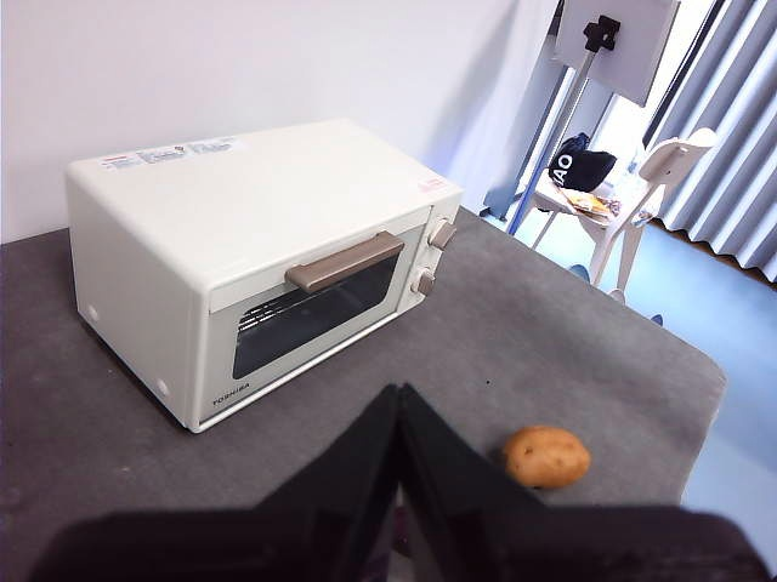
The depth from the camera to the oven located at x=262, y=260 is 44 cm.
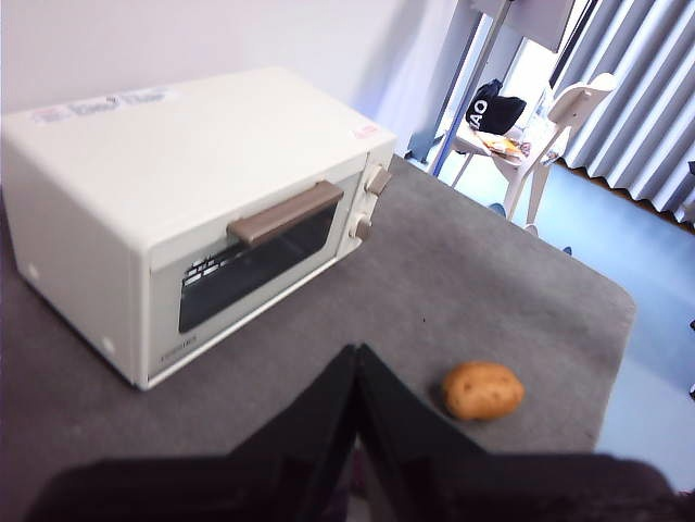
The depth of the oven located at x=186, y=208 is 39 cm.
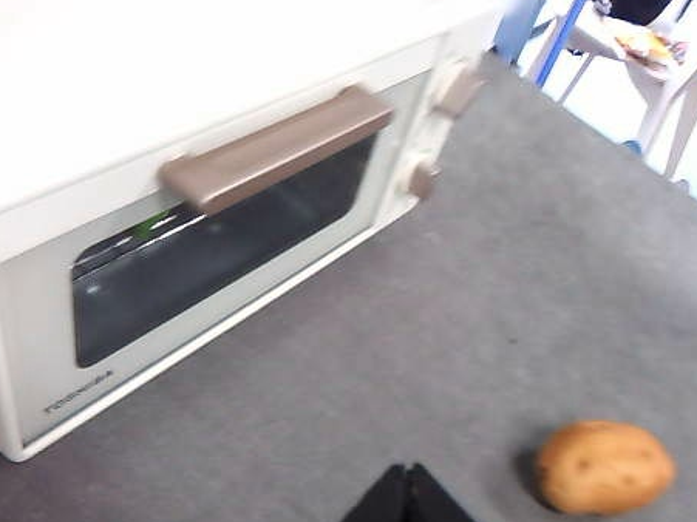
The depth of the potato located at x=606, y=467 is 45 cm.
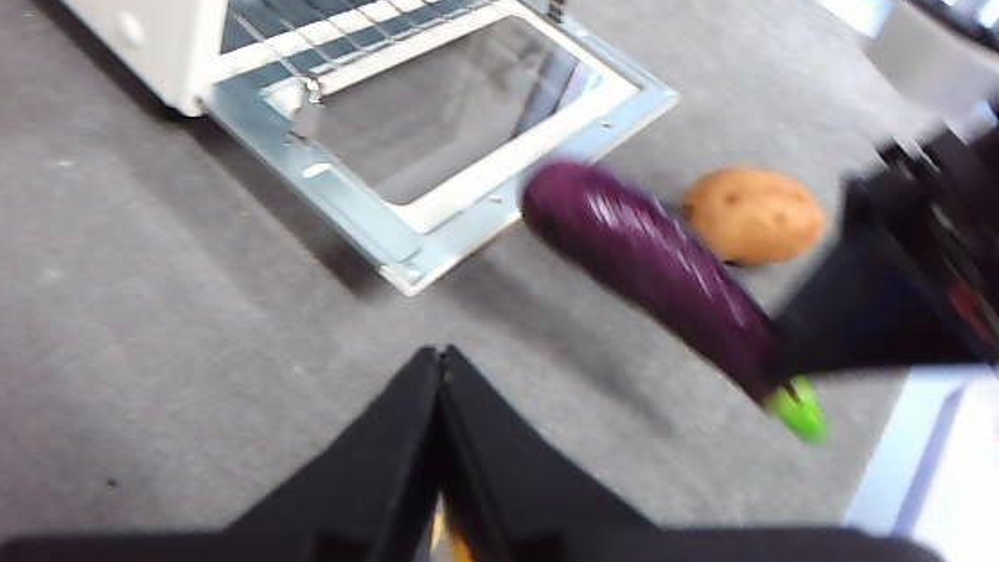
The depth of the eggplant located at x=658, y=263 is 35 cm.
